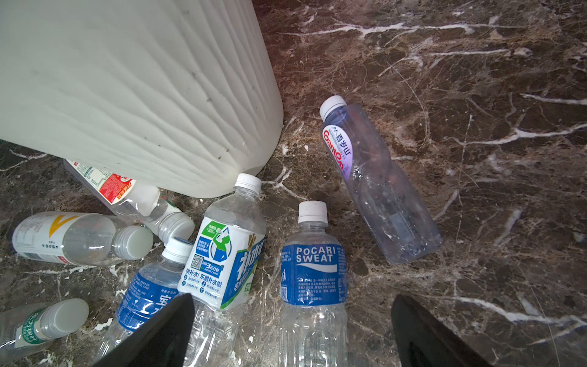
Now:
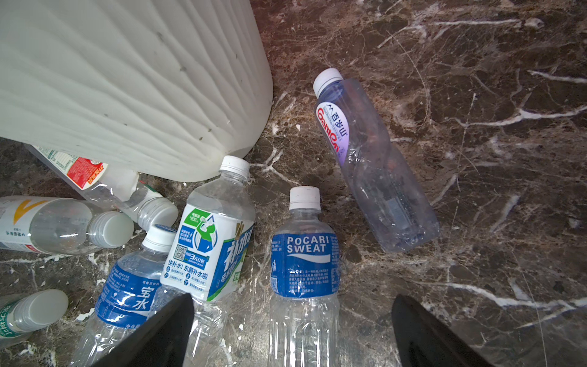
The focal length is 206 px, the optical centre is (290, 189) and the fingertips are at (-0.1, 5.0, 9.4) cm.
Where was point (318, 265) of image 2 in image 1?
[325, 274]
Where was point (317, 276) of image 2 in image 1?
[324, 284]
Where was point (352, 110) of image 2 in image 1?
[355, 132]
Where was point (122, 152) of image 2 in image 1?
[152, 169]
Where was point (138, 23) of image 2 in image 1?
[177, 65]
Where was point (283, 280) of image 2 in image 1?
[293, 288]
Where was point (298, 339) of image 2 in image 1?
[307, 347]
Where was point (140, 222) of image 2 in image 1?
[160, 234]
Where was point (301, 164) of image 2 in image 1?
[309, 181]
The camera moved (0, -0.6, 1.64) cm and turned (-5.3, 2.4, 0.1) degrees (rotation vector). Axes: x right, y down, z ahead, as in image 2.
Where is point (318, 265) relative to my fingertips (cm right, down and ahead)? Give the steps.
Same point in image 1: (325, 274)
Lens distortion: small
With the camera's turn undone = (325, 274) rotated by (5.3, -2.4, -0.1) degrees = (315, 252)
Disparity in y = 252 - 265 = -13 px
Pixels from centre = 252 - 189 = 63 px
Depth = (focal length * move down - pixels from centre * move ahead) / disparity = (206 * (-0.6) - 63 * 1.64) / (-13) = (-123.6 - 103.32) / (-13) = -226.92 / (-13) = 17.5 cm
Right of the camera ~ 2.3 cm
Down from the camera ~ 6.0 cm
From the fingertips = (right, down, depth) - fingertips = (2.3, 6.0, 17.5) - (-0.1, 5.0, 9.4) = (2.4, 1.0, 8.1) cm
Between the fingers? no
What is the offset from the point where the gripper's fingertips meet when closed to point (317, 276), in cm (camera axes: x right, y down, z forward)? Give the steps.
Same point in image 1: (324, 284)
Lens distortion: small
With the camera's turn undone = (324, 284) rotated by (5.3, -2.4, -0.1) degrees = (314, 261)
Disparity in y = 261 - 276 = -15 px
Pixels from centre = 261 - 189 = 72 px
Depth = (focal length * move down - pixels from centre * move ahead) / disparity = (206 * (-0.6) - 72 * 1.64) / (-15) = (-123.6 - 118.08) / (-15) = -241.68 / (-15) = 16.1 cm
Right of the camera ~ 2.1 cm
Down from the camera ~ 6.3 cm
From the fingertips = (right, down, depth) - fingertips = (2.1, 6.3, 16.1) - (-0.1, 5.0, 9.4) = (2.2, 1.3, 6.7) cm
Between the fingers? no
